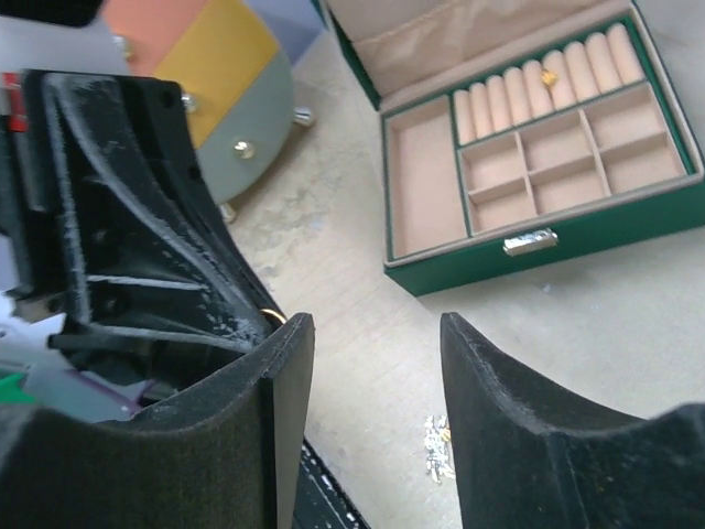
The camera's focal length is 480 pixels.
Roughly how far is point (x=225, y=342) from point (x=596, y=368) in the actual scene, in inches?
roughly 10.2 in
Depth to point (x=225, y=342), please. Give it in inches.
roughly 7.7 in
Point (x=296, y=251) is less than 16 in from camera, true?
no
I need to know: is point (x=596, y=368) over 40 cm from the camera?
no
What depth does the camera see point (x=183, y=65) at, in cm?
roughly 48.2 cm
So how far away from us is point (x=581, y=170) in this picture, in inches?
roughly 13.3 in
